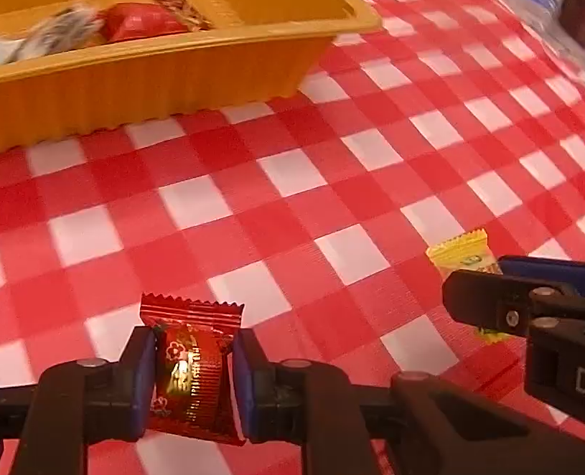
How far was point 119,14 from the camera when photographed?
29.0cm

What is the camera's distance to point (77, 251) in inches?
8.75

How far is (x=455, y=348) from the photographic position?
0.232 meters

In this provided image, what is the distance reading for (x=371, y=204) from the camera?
0.275 metres

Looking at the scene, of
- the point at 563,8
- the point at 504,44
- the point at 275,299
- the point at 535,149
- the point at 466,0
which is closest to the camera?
the point at 275,299

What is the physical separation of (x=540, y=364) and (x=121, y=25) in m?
0.274

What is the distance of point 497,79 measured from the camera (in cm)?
38.4

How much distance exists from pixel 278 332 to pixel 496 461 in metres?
0.155

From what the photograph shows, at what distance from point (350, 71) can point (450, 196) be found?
113mm

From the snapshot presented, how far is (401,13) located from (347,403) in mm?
400

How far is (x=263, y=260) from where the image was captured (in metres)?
0.240

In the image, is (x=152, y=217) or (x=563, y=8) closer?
(x=152, y=217)

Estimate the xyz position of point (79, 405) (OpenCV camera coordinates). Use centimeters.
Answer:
(-3.4, 2.8, 8.1)

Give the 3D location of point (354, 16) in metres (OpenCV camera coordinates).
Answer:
(0.036, -0.115, 0.266)

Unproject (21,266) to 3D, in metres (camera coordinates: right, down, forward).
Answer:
(-0.117, 0.014, 0.211)

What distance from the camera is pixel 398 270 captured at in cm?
25.3

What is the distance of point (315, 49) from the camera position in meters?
0.278

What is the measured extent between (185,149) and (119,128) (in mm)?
39

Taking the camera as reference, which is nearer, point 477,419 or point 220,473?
point 477,419

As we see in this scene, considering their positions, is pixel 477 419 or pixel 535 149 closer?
pixel 477 419

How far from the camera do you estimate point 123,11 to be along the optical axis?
291 millimetres

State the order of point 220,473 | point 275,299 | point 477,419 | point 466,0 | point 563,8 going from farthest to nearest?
point 563,8
point 466,0
point 275,299
point 220,473
point 477,419

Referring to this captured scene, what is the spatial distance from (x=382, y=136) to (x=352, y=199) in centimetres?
6.0
